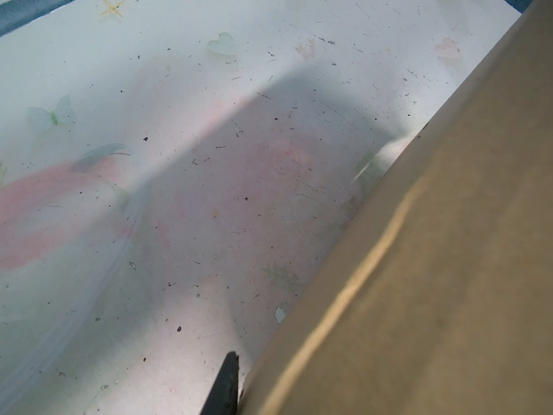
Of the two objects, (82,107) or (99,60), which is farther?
(99,60)

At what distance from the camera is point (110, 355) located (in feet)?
0.57

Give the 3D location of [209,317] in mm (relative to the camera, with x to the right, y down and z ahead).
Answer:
(-59, 91, 195)

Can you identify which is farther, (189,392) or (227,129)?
(227,129)

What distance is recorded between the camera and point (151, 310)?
0.19m

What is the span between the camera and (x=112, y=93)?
0.818 ft

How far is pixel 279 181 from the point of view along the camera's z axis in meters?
0.25

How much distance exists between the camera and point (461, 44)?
35.8 cm

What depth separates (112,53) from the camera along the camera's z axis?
26.6 centimetres

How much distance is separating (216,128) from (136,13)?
0.586 feet

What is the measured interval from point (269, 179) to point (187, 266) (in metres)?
0.11

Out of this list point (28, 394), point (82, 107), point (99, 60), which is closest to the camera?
point (28, 394)

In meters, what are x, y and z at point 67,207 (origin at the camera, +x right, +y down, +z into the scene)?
(-0.197, 0.000, 0.204)

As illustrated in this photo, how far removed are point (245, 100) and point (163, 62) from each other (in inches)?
4.09

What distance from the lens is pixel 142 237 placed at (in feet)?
0.68

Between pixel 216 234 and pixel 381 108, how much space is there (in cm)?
24.1

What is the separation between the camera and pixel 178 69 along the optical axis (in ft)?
0.89
